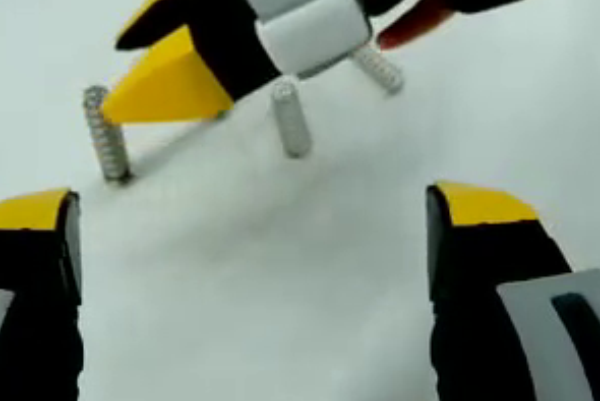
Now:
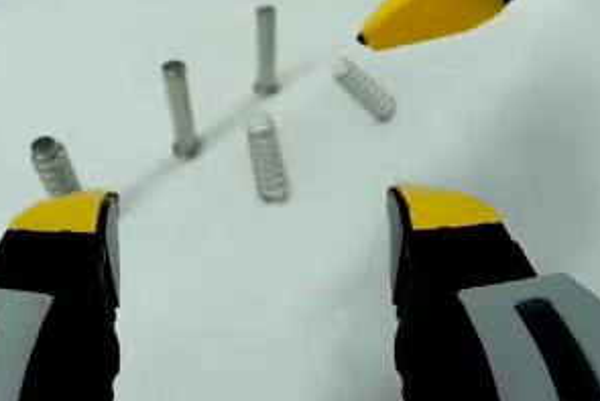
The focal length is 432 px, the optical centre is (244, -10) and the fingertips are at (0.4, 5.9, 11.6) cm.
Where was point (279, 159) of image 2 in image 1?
[302, 119]
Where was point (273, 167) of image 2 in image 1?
[296, 126]
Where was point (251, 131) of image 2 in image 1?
[275, 96]
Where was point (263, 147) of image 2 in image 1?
[286, 110]
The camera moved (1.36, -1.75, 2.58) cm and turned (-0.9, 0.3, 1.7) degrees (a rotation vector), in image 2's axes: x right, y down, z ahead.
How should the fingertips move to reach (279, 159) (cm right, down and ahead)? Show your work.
In image 1: (302, 119)
Lens distortion: too large to triangulate
Depth ≈ 20.9 cm
Right of the camera ≈ 1.8 cm
Down from the camera ≈ 8.7 cm
From the fingertips = (right, down, depth) − fingertips = (1.8, 8.7, 20.9) − (0.4, 5.9, 11.6) = (1.4, 2.8, 9.3) cm
Between the fingers? no
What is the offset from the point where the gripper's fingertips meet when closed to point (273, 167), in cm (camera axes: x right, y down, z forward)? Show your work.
In image 1: (296, 126)
Lens distortion: too large to triangulate
Depth ≈ 20.5 cm
Right of the camera ≈ 1.4 cm
Down from the camera ≈ 8.9 cm
From the fingertips = (right, down, depth) − fingertips = (1.4, 8.9, 20.5) − (0.4, 5.9, 11.6) = (1.0, 3.0, 8.9) cm
Between the fingers? no
